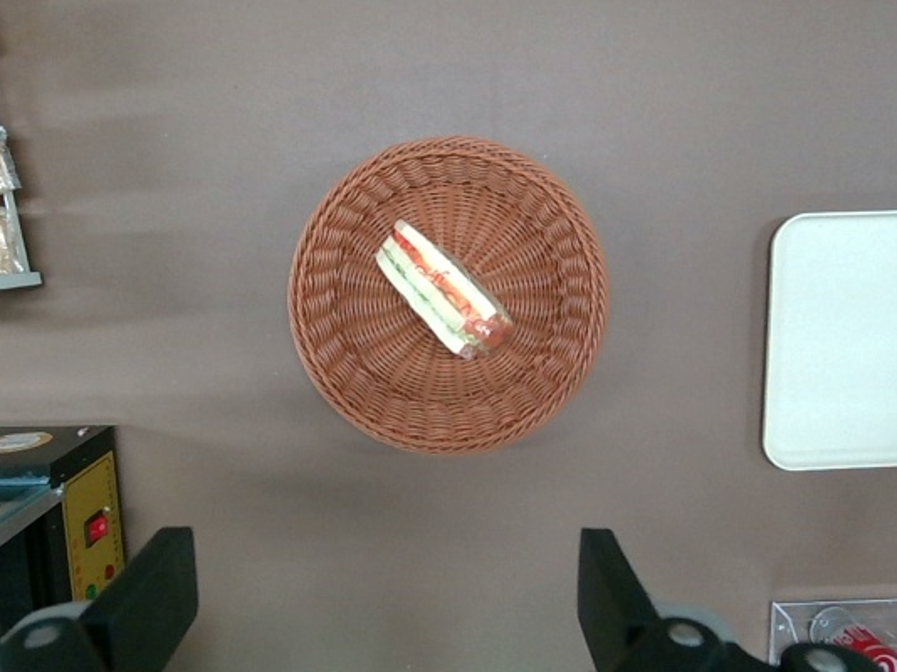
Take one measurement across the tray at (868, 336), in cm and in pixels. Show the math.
Actual span ≈ 25.2 cm
Endpoints: (868, 212), (868, 466)
Span in pixels = 466 − 212 = 254 px
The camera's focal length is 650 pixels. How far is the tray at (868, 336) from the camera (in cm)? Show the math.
Depth = focal length × actual span ÷ span in pixels = 650 × 25.2 ÷ 254 = 64.5 cm
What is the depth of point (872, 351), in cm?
63.4
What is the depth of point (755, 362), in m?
0.638
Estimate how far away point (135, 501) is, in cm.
65.0
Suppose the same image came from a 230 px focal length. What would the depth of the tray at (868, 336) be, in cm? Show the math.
Depth = focal length × actual span ÷ span in pixels = 230 × 25.2 ÷ 254 = 22.8 cm
